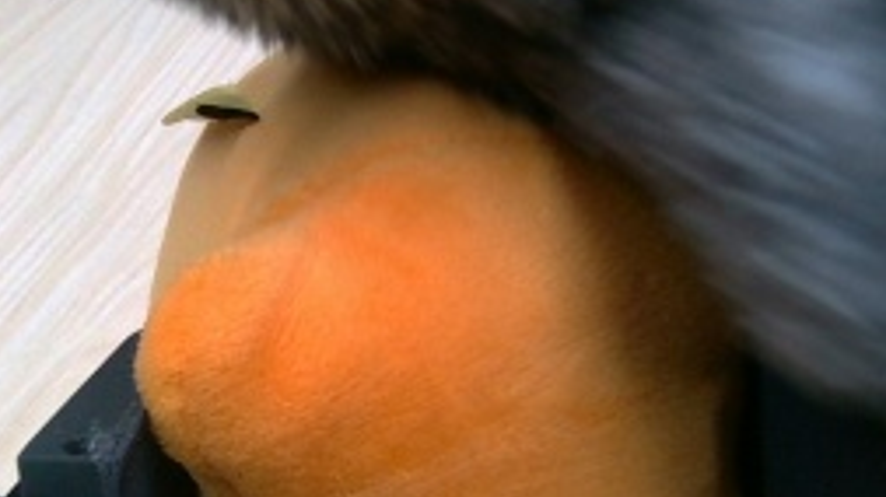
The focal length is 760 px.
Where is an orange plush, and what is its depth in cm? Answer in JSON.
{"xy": [443, 348], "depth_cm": 6.9}
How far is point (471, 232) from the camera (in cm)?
7.6
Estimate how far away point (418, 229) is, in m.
0.08
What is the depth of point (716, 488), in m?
0.08
